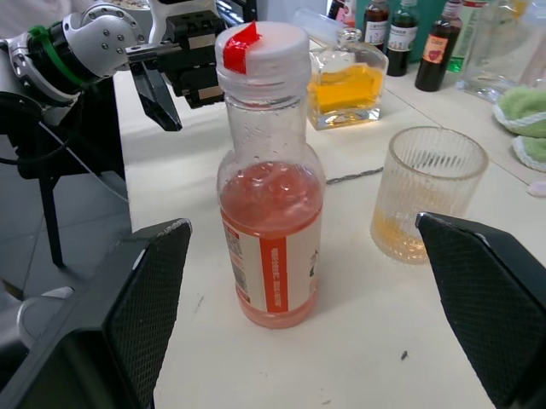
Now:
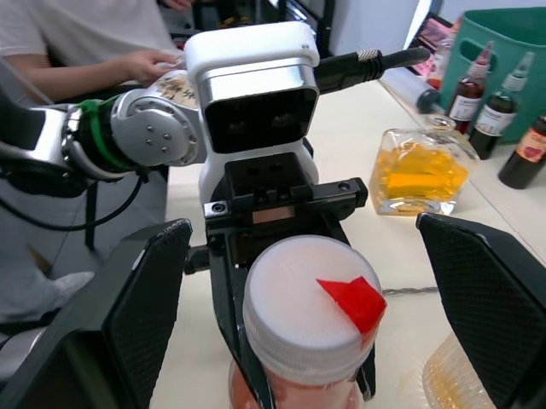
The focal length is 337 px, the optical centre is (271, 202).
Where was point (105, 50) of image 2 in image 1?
hidden
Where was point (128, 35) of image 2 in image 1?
hidden
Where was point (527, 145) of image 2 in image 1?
[430, 49]
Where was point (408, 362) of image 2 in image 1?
[357, 225]
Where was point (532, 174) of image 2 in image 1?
[440, 76]
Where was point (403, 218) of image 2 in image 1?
[339, 129]
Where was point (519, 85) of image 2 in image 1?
[413, 1]
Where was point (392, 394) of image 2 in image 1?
[348, 249]
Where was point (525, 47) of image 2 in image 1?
out of view
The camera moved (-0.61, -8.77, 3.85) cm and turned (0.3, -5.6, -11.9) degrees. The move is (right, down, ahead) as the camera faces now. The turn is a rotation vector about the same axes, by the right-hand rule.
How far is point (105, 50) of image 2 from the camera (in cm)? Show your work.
Same point in image 1: hidden, so can't triangulate
Depth ~ 87.9 cm
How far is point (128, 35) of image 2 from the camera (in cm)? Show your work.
Same point in image 1: hidden, so can't triangulate
Depth ~ 90.9 cm
